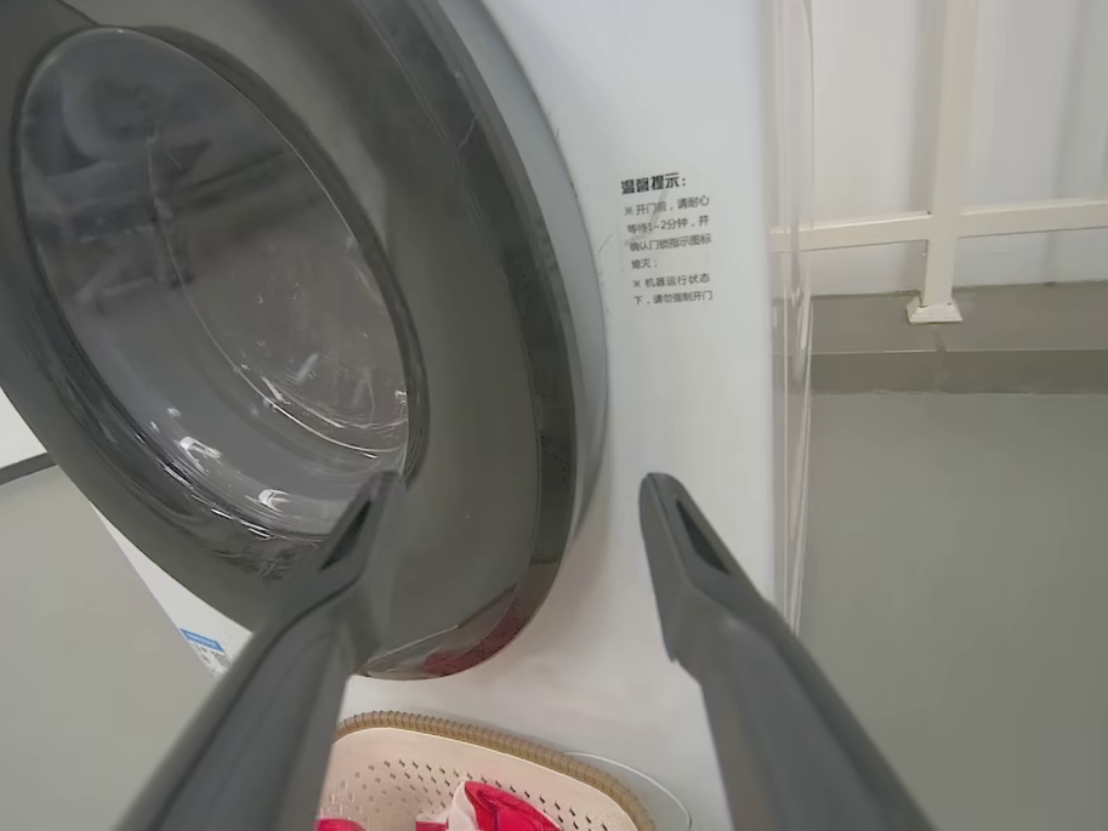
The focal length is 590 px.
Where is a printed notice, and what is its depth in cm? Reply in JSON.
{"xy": [668, 210], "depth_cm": 22.2}
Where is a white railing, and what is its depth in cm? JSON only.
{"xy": [937, 226], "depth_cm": 90.6}
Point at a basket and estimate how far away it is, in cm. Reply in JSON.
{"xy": [403, 756], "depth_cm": 49.5}
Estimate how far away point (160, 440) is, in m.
0.48
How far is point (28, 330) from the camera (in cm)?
42.6
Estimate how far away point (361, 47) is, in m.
0.19
